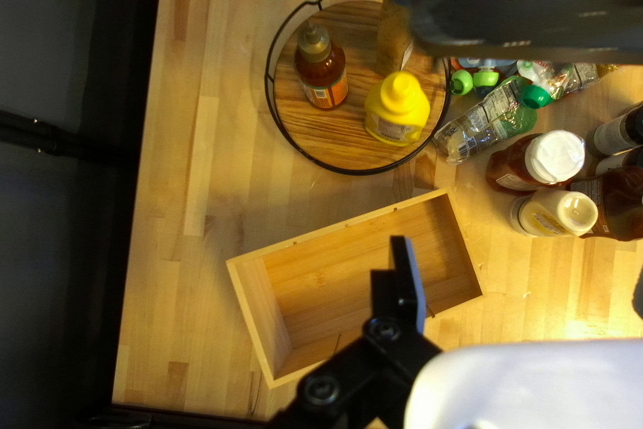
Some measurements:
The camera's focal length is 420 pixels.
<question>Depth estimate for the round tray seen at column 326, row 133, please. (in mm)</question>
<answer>About 552 millimeters.</answer>
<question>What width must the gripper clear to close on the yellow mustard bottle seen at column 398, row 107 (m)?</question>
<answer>About 0.068 meters.</answer>
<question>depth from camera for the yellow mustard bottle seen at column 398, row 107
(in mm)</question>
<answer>About 414 millimeters.</answer>
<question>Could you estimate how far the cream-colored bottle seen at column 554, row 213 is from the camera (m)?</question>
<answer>About 0.440 meters.</answer>
